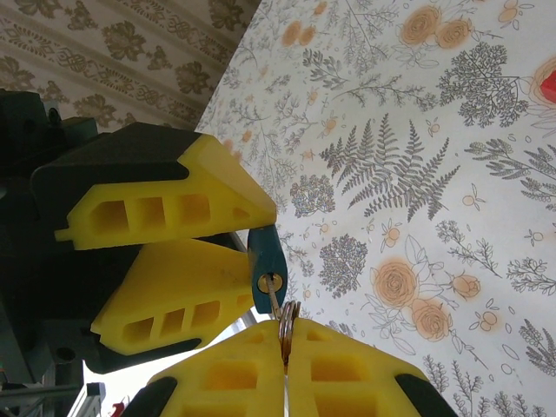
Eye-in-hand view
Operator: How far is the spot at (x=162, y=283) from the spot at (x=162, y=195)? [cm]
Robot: 4.2
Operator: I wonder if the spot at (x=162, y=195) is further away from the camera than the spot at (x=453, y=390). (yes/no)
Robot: No.
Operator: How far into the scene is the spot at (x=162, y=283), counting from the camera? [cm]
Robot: 12.4
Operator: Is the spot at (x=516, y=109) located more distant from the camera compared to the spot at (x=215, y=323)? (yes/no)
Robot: Yes.
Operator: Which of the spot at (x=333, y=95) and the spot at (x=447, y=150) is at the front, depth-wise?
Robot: spot at (x=447, y=150)
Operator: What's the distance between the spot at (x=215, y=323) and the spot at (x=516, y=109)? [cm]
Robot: 26.6
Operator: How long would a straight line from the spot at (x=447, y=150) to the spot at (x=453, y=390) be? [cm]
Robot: 18.5
